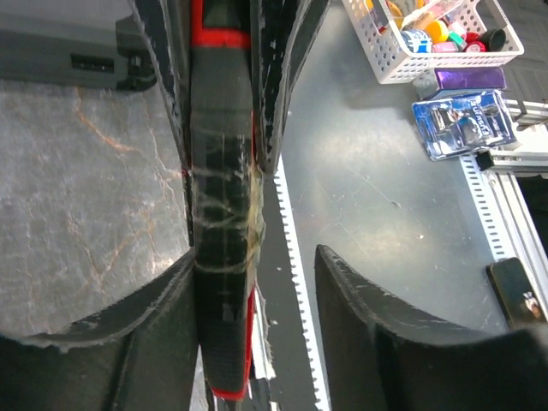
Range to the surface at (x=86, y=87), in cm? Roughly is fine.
The camera sees the surface at (x=86, y=87) at a depth of 44 centimetres.

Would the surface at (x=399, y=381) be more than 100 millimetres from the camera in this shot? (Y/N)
N

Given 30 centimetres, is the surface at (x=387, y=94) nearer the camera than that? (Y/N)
N

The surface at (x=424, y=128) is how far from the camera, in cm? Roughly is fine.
The camera sees the surface at (x=424, y=128) at a depth of 63 centimetres.

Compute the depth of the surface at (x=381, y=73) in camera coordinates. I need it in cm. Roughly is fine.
Relative to the camera, the surface at (x=381, y=73) sits at a depth of 62 centimetres.

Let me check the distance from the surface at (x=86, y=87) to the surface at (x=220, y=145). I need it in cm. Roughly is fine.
As the crow flies, the surface at (x=86, y=87) to the surface at (x=220, y=145) is 42 centimetres.

